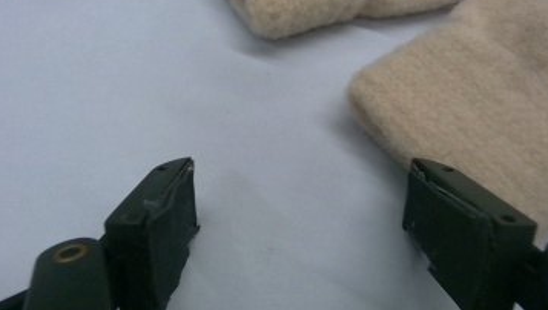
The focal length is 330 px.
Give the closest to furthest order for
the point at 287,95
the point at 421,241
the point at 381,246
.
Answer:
the point at 421,241, the point at 381,246, the point at 287,95

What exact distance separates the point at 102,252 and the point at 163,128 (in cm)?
7.5

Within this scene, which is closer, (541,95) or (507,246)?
(507,246)

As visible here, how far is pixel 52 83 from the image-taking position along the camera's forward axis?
0.463ft

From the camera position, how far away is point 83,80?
0.465ft

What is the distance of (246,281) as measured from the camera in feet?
0.333

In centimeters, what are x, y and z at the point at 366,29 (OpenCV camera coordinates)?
(4.2, -5.7, 15.4)

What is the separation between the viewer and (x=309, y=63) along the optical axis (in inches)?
5.68

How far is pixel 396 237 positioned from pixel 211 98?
8.7cm

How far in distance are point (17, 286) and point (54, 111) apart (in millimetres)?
68

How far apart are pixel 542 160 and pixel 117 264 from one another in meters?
0.119

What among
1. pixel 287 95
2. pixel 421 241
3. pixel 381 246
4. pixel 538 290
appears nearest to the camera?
pixel 538 290

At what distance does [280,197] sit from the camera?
11.5cm

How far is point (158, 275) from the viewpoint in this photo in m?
0.068

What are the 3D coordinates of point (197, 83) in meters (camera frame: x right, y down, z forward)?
(-0.032, -0.030, 0.140)

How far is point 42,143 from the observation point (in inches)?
5.00

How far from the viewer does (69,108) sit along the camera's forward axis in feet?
0.443

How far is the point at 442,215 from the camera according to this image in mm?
75

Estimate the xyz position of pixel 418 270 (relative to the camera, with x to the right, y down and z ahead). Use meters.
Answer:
(0.045, 0.036, 0.102)

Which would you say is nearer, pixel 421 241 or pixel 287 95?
pixel 421 241

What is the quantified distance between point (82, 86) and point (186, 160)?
80 millimetres

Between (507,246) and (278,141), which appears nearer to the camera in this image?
(507,246)
